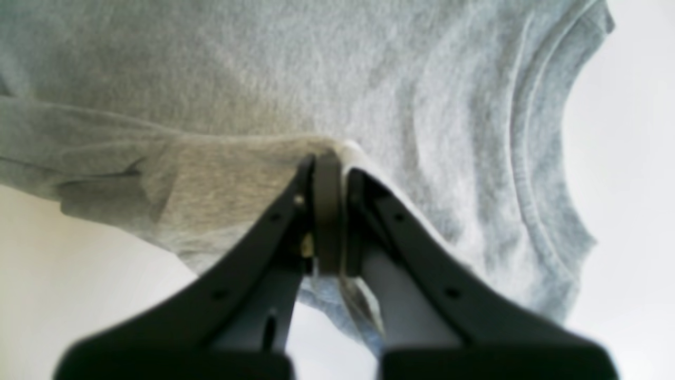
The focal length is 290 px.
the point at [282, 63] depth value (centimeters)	20.3
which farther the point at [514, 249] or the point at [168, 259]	point at [168, 259]
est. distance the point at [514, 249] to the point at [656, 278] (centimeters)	9.1
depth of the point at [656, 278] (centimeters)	16.3
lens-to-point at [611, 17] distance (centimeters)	17.6
